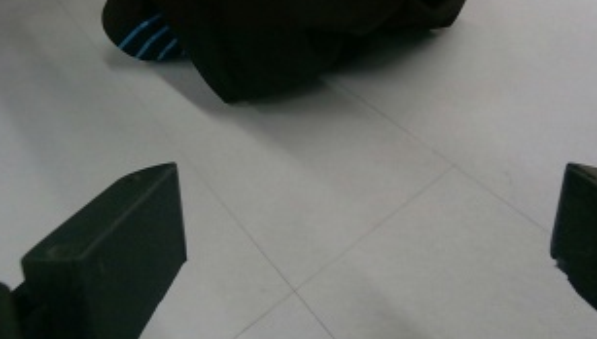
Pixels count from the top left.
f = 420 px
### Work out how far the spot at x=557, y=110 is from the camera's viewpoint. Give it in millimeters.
213 mm

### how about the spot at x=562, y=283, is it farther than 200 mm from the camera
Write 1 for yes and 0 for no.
0

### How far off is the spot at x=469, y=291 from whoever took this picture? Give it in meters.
0.161 m

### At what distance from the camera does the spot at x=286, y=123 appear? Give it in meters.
0.228 m

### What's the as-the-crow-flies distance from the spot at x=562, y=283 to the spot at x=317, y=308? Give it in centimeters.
9.6 cm

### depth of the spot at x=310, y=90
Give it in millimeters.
242 mm

